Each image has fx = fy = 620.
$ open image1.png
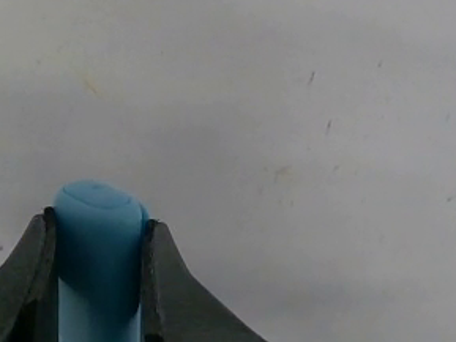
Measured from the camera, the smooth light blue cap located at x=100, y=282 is 0.133 metres away.
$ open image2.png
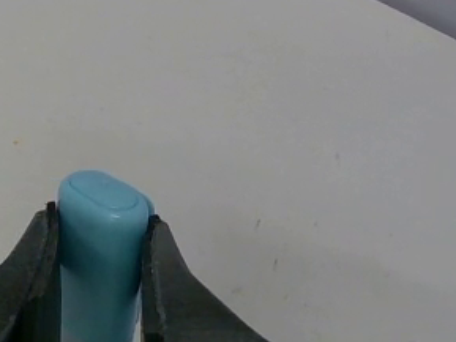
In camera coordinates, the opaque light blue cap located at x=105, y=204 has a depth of 0.130 metres.
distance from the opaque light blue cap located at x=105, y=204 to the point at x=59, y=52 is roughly 0.391 metres
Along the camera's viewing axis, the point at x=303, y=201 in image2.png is 0.575 metres out.
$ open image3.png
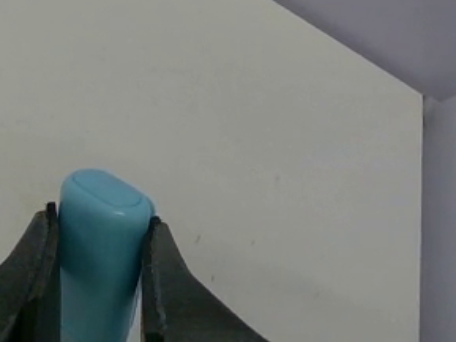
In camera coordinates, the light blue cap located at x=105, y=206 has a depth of 0.129 metres.
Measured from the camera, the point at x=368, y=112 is 0.737 metres away.
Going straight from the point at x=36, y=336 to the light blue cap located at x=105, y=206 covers 0.053 metres.
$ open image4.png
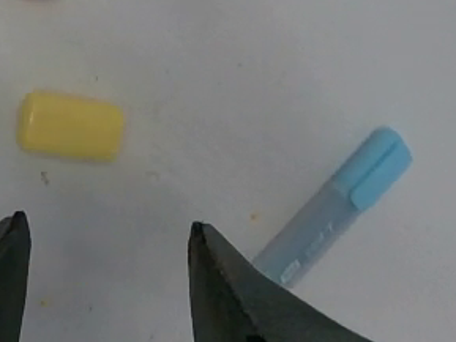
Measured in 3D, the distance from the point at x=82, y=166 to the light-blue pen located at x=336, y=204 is 0.131 metres.
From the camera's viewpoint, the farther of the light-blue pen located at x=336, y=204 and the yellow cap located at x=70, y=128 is the light-blue pen.
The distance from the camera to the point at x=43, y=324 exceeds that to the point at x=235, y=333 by 0.174 metres.
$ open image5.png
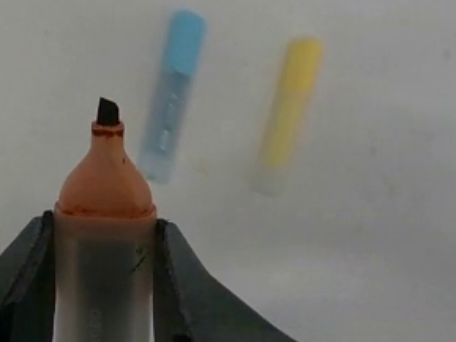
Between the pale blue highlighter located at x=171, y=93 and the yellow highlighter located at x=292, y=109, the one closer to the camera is the pale blue highlighter.
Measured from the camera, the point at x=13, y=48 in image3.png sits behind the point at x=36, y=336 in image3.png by 0.405 metres.
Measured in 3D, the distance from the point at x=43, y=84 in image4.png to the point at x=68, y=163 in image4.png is 0.035 metres.
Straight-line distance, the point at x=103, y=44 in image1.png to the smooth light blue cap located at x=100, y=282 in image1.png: 0.209 metres.
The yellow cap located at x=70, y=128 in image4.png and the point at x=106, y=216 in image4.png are 0.051 metres apart.
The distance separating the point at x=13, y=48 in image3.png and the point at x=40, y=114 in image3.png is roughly 0.059 metres.
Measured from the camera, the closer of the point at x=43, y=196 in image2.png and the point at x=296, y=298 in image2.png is the point at x=43, y=196 in image2.png.
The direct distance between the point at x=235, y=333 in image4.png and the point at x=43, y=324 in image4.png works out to 0.197 metres.
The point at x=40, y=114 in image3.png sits 0.482 metres from the camera.
